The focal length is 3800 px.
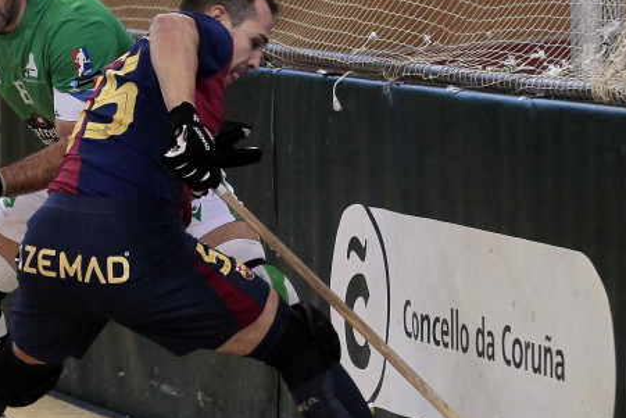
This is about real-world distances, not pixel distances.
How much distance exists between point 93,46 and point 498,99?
1.40m

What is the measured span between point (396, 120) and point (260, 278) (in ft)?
6.48

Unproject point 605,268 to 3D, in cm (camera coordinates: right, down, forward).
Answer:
(84, 17, 1085)

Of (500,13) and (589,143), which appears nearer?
(589,143)

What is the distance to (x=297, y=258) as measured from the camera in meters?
12.9

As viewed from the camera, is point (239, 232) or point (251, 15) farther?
point (239, 232)

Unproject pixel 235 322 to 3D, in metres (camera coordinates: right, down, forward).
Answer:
(-0.22, 0.32, 10.79)

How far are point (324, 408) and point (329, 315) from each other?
250 cm

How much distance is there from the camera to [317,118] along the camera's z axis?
1388 cm

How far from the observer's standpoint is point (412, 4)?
1489cm

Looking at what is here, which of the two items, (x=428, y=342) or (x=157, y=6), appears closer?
(x=428, y=342)

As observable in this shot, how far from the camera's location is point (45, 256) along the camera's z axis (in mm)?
10550

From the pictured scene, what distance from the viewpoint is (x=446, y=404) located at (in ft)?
38.4

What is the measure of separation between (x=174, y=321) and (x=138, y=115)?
587mm

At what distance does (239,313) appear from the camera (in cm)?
1077

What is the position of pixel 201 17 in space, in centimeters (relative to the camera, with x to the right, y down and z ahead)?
(-31, -53, 1057)

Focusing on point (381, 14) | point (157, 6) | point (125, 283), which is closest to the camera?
point (125, 283)

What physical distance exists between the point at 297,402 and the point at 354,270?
2.30m

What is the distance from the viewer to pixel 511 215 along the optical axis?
11656 millimetres

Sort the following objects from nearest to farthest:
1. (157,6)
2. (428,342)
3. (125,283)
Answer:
(125,283) → (428,342) → (157,6)

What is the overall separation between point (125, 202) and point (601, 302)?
1.42m

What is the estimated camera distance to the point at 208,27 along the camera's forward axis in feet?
34.5

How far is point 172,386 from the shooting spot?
1559 centimetres
